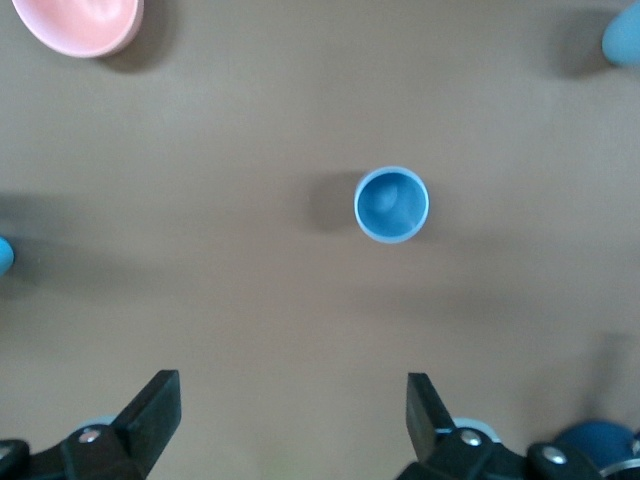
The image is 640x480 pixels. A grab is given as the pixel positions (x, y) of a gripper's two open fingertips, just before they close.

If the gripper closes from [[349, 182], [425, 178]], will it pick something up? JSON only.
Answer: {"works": true}

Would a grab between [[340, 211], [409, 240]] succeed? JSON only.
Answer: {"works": true}

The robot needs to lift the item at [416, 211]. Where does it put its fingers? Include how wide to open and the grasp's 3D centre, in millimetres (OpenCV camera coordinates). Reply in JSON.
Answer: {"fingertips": [[346, 193], [425, 181]], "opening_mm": 90, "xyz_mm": [71, -61, 438]}

